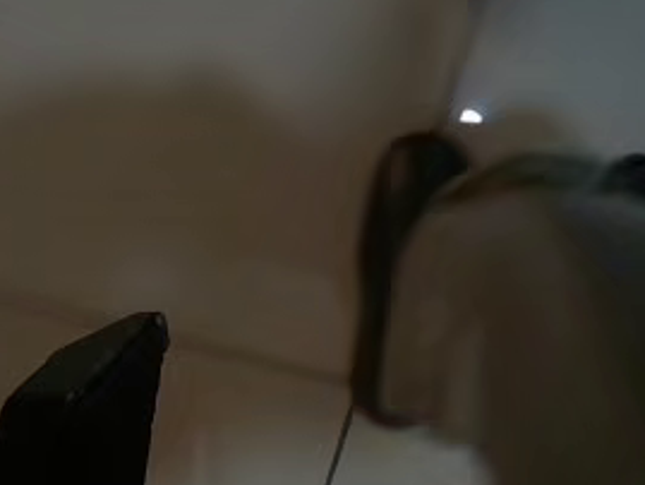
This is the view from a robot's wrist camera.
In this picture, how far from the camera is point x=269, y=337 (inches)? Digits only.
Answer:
26
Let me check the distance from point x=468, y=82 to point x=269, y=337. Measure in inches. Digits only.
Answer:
8
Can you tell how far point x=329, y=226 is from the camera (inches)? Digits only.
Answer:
25
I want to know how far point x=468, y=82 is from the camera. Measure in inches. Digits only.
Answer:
25
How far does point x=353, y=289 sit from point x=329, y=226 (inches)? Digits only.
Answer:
2
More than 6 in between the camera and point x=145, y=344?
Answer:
No
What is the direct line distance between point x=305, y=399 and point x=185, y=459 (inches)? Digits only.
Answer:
4
